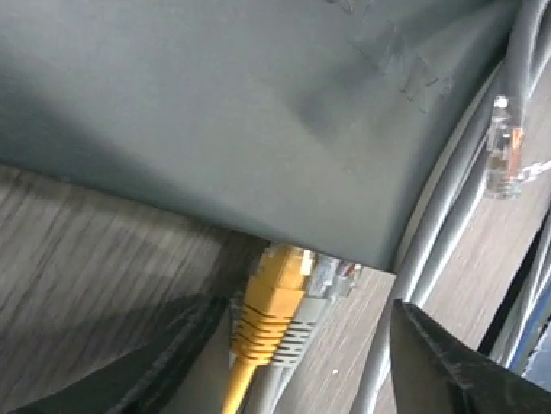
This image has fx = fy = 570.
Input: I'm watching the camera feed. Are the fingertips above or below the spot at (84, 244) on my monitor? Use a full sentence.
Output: The fingertips appear below the spot at (84, 244) in the picture.
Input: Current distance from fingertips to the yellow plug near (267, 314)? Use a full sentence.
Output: The yellow plug near (267, 314) is located 17 mm from the end effector's fingertips.
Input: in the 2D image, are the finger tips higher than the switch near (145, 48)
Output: No.
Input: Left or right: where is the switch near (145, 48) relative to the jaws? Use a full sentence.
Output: To grasp the switch near (145, 48), the jaws have to slide left.
